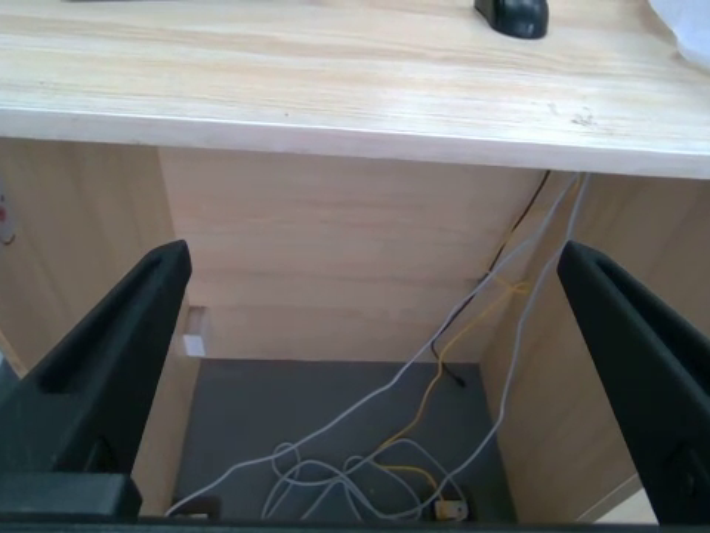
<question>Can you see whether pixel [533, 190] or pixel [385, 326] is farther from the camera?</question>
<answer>pixel [385, 326]</answer>
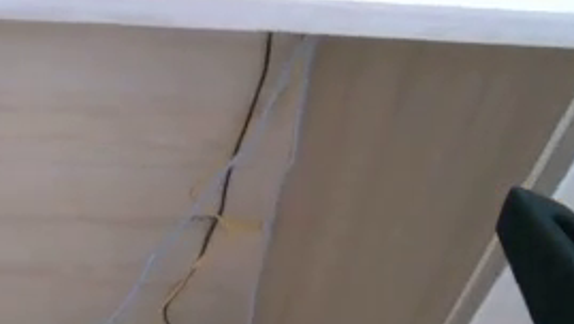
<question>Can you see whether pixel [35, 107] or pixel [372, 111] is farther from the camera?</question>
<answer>pixel [35, 107]</answer>
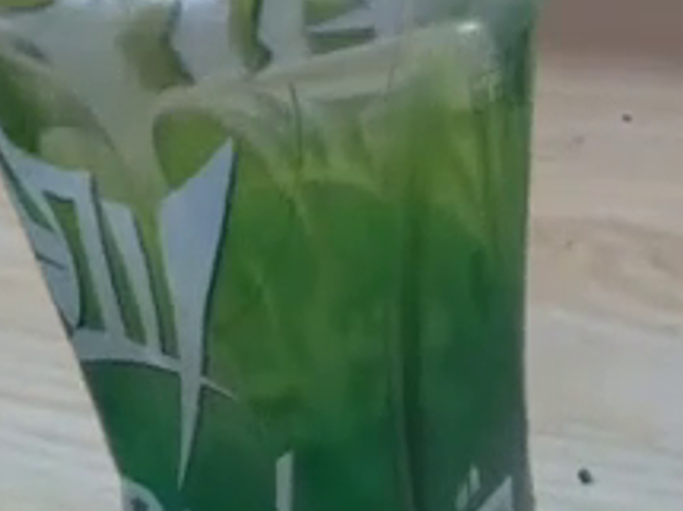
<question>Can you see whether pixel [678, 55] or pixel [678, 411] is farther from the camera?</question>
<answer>pixel [678, 55]</answer>
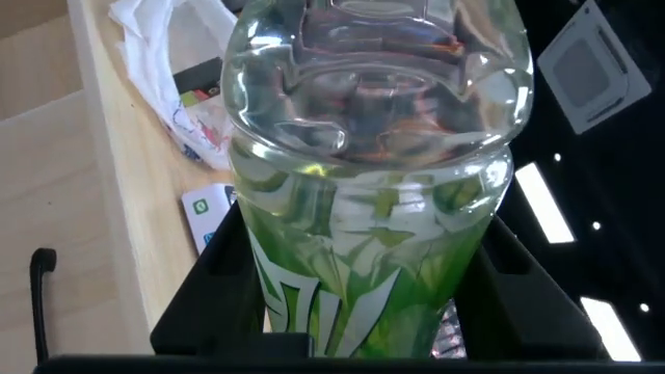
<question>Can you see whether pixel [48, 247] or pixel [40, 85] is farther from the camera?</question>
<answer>pixel [40, 85]</answer>
